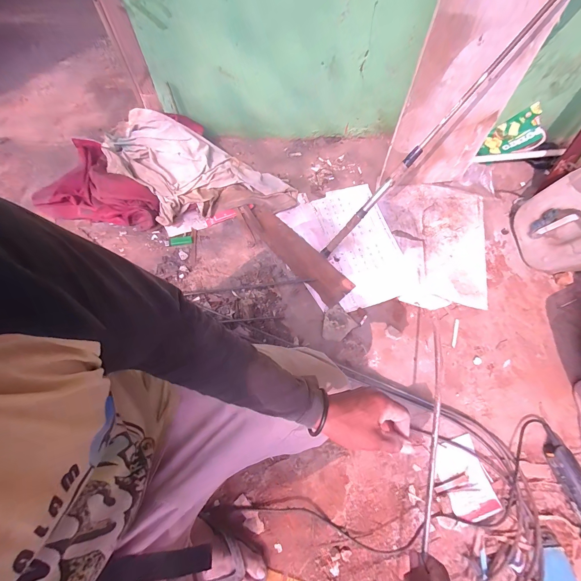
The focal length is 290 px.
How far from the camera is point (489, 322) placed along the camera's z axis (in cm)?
82.9

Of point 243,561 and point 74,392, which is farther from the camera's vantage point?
point 243,561

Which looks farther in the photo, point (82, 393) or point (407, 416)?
point (407, 416)

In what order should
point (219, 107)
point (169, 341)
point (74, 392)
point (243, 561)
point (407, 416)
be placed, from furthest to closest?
point (219, 107) > point (243, 561) > point (407, 416) > point (169, 341) > point (74, 392)

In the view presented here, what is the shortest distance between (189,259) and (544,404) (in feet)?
3.445

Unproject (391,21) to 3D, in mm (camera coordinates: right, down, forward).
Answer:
(251, -672, 712)

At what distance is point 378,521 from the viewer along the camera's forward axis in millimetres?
647

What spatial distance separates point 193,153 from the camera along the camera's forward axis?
885 mm

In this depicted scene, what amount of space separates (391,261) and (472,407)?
1.459 feet

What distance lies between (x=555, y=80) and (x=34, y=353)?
1.359 m

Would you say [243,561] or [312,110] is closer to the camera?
[243,561]

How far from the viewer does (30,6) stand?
107.6cm

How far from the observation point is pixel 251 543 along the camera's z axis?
61.2 cm

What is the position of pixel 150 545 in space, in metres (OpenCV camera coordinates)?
(-0.158, 0.287, 0.322)

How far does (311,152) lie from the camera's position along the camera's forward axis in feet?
3.364

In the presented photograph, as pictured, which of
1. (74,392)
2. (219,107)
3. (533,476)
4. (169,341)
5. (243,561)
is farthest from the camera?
(219,107)

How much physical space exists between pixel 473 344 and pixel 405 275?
0.870 feet

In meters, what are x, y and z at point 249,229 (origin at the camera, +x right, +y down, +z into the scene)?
(-0.128, -0.189, 0.887)

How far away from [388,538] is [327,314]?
0.526 metres

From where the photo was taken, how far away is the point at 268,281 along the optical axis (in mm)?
832

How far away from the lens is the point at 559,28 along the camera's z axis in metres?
0.740

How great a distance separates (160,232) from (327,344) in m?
0.591

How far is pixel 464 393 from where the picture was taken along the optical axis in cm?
75.4
